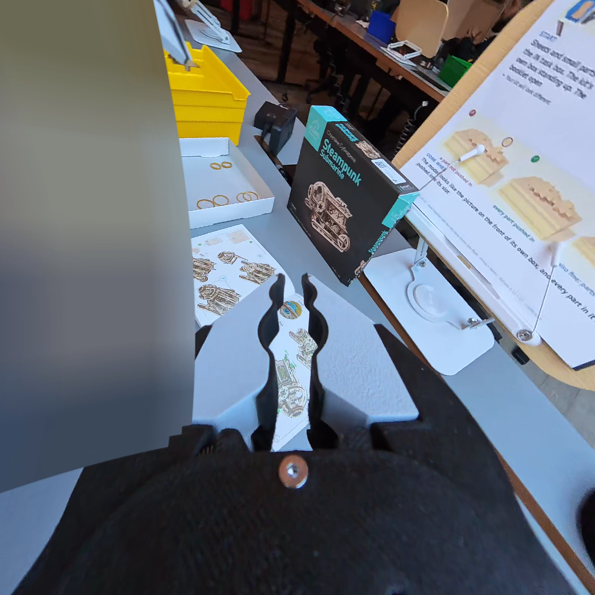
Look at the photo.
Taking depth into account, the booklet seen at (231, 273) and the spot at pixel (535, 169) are 35.6 centimeters apart.
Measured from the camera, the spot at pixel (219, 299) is 32.1 centimeters away.
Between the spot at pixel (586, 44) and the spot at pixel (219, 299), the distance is 43.1 centimeters.
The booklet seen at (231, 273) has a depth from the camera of 35.0 centimeters.
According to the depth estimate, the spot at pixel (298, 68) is 319.4 centimeters from the camera.
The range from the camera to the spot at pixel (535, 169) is 24.8 centimeters.
